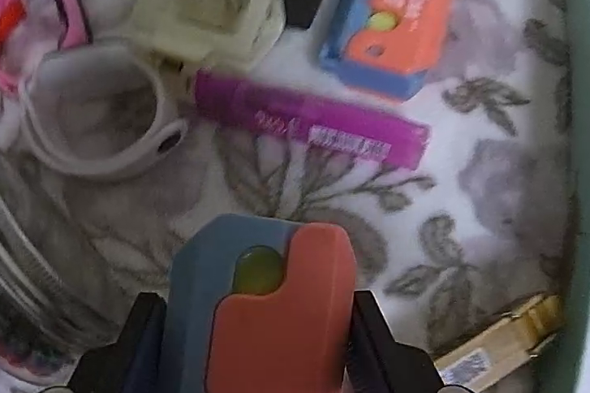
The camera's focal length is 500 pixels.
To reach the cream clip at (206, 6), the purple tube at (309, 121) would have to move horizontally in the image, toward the left.
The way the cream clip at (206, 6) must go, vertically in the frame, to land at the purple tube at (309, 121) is down.
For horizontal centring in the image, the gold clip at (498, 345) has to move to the left.
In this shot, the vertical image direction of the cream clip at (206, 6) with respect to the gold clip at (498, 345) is up.
